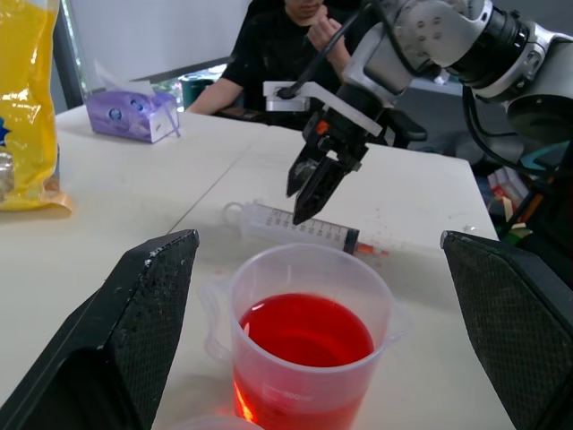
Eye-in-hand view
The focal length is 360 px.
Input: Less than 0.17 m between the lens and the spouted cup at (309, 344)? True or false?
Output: false
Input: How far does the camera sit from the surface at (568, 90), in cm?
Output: 27.3
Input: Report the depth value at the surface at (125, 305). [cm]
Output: 6.2
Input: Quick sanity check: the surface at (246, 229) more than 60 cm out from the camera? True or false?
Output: false
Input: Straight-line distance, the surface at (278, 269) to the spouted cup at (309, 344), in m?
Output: 0.052
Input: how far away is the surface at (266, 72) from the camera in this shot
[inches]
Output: 43.7
